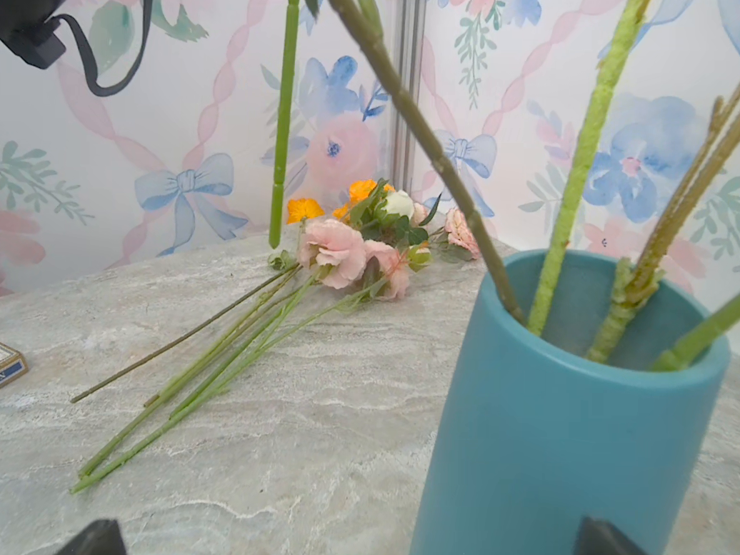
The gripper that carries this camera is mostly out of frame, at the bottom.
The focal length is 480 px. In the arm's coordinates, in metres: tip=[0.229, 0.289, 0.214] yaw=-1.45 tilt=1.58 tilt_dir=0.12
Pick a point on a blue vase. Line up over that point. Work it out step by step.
Blue vase: at (569, 438)
Going straight down, the gripper lands: below the picture
Error right in the picture ≈ 0.063 m
Error up in the picture ≈ 0.038 m
Picture right, in the arm's axes = (cos(yaw), sin(yaw)) = (cos(-1.45), sin(-1.45)) = (0.121, -0.993)
Picture up, in the arm's axes = (-sin(yaw), cos(yaw)) = (0.993, 0.121)
Move = error right · picture right + error up · picture up = 0.063 · (0.121, -0.993) + 0.038 · (0.993, 0.121) = (0.045, -0.058) m
Goal = tip + move = (0.229, 0.289) + (0.045, -0.058) = (0.274, 0.231) m
Distance to move = √(0.045² + (-0.058)²) = 0.073 m
Lined up before moving (within 0.02 m)? 0.073 ≥ 0.02, so no
